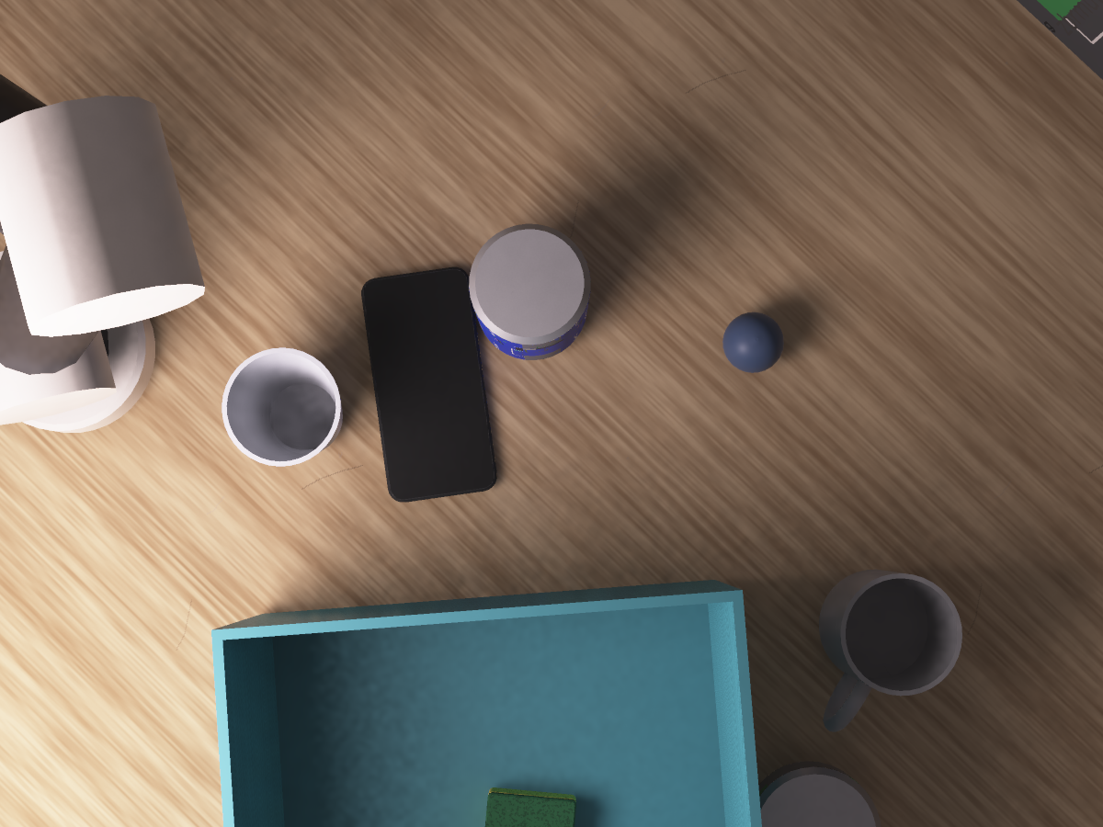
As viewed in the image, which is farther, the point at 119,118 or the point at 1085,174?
the point at 1085,174

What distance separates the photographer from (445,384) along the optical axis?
44.83 inches

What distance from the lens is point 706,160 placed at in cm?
115.6

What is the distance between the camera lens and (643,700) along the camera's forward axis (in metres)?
1.131

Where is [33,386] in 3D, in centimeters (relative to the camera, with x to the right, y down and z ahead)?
(-30.4, -1.6, 100.9)

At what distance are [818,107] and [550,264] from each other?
0.802 ft

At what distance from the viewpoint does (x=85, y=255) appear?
30.25 inches

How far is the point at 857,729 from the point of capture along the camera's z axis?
3.714 feet

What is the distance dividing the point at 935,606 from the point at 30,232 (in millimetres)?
612

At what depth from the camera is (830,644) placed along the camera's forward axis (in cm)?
109.6

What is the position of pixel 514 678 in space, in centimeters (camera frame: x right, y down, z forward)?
(-2.4, 17.4, 113.2)

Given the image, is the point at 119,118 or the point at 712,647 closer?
the point at 119,118

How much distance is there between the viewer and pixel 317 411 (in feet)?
3.746

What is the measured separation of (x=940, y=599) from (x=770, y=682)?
0.134 metres

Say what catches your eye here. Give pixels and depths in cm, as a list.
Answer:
- mug [886, 639]: 113.2 cm
- cup [281, 407]: 114.2 cm

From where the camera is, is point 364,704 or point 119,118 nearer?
point 119,118

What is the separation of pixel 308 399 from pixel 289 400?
0.48 inches

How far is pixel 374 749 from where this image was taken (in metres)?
1.129
